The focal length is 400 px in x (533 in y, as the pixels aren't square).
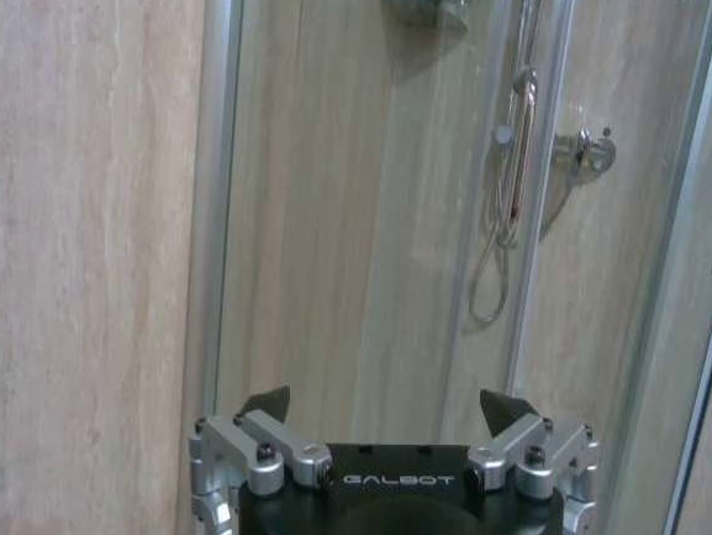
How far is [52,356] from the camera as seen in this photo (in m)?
0.44

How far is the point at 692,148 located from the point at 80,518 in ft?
4.66

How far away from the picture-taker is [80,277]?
0.45m

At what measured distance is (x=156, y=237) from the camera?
53.4 centimetres

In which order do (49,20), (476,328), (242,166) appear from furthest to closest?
(242,166) > (476,328) > (49,20)

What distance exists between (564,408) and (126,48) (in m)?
1.31

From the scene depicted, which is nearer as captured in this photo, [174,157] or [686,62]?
[174,157]

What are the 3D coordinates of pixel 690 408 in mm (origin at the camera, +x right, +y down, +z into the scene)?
(646, 204, 754)

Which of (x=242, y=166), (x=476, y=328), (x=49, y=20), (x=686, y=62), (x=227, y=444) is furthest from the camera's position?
(x=686, y=62)

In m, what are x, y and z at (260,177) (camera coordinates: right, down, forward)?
(-0.148, -0.106, 0.632)

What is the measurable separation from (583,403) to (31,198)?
4.456ft

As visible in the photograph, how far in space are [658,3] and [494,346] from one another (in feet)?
3.38

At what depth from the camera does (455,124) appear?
0.52 metres

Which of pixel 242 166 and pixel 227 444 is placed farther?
pixel 242 166

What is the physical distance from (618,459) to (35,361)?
4.626 ft

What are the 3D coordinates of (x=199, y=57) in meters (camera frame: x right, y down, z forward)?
(-0.212, -0.214, 0.548)

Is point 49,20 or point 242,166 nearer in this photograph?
point 49,20

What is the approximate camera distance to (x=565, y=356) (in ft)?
4.02

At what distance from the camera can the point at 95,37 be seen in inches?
16.81

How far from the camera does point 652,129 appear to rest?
3.591 ft

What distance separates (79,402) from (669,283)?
135.9 centimetres

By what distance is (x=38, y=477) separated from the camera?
44.9 cm

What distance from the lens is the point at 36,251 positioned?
41.0cm
